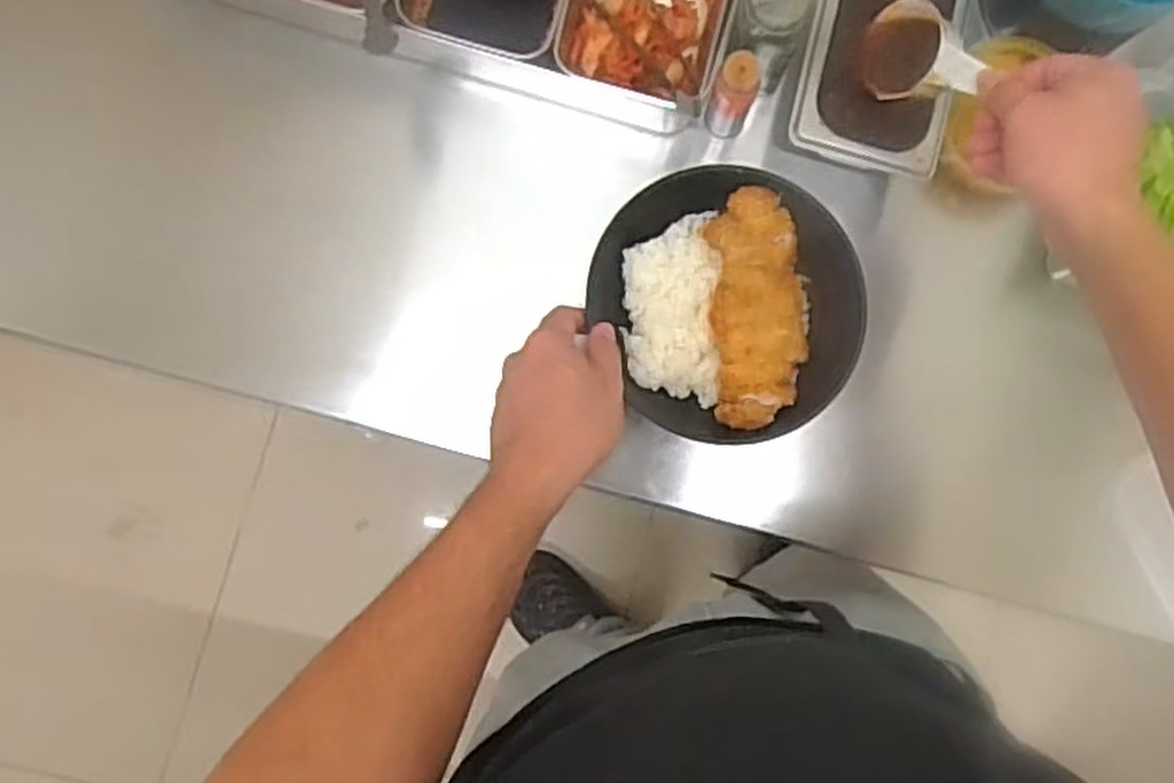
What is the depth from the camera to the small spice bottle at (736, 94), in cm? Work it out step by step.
Edges: (747, 50), (722, 139)
Actual size parallel to the image plane ≈ 6.4 cm
Size in pixels = sqrt((747 - 722)^2 + (139 - 50)^2) = 92 px
Focal length ≈ 890 px
Depth = focal length * actual size / size in pixels = 890 * 6.4 / 92 = 61.9 cm
